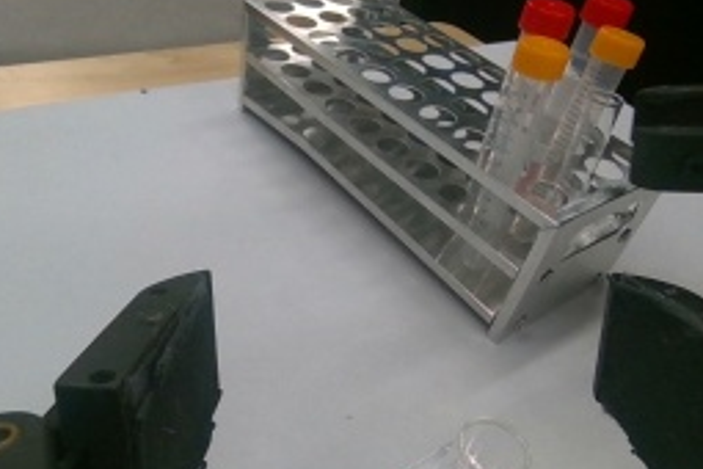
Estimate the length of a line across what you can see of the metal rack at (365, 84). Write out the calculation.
True size ≈ 11.1 cm
Edges: (364, 203), (491, 66)
Size in pixels = √((491 - 364)² + (203 - 66)²) = 187 px
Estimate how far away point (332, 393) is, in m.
0.255
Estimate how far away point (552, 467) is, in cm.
24.6
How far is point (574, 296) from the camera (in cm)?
32.7
